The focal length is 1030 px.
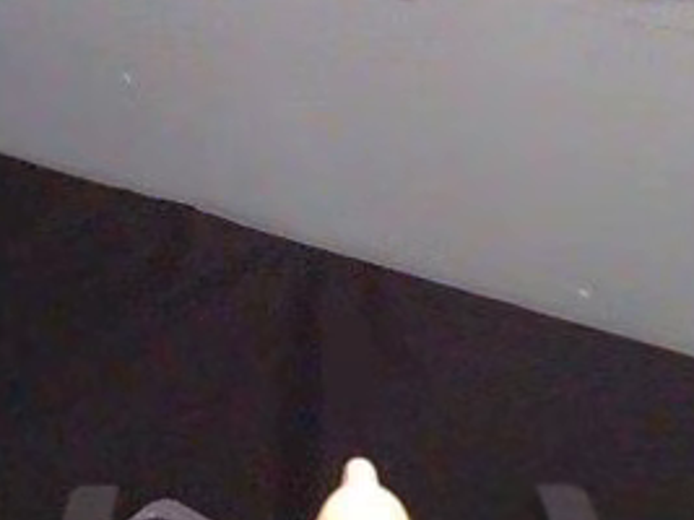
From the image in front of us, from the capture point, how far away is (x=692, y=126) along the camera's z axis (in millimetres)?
407

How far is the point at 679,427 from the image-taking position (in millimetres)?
406

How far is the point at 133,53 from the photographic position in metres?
0.585

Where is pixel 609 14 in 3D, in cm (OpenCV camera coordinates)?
(10.3, -9.7, 40.5)

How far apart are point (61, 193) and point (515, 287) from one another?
0.302 m

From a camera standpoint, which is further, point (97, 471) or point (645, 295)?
point (645, 295)

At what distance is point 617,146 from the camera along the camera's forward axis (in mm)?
431

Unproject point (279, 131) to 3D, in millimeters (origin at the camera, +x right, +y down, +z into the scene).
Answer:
(-36, -69, 544)

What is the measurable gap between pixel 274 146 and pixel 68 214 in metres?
0.147

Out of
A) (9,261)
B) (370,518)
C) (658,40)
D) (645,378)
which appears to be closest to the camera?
(370,518)

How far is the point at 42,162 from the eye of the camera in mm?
695

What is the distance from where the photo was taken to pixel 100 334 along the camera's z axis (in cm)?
50.1

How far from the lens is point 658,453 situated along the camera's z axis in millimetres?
395

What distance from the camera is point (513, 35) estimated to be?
0.435 metres

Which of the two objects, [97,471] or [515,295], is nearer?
[97,471]

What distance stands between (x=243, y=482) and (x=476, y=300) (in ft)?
0.502

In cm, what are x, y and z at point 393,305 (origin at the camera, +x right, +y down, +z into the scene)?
(2.2, 2.1, 49.4)

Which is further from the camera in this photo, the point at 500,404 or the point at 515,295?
the point at 515,295

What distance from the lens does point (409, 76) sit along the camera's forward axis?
47.7cm

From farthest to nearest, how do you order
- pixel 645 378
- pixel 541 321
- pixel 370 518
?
pixel 541 321 > pixel 645 378 > pixel 370 518

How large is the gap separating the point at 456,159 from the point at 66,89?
28.6 centimetres

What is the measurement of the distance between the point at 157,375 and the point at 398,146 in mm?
159

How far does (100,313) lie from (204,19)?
0.541ft
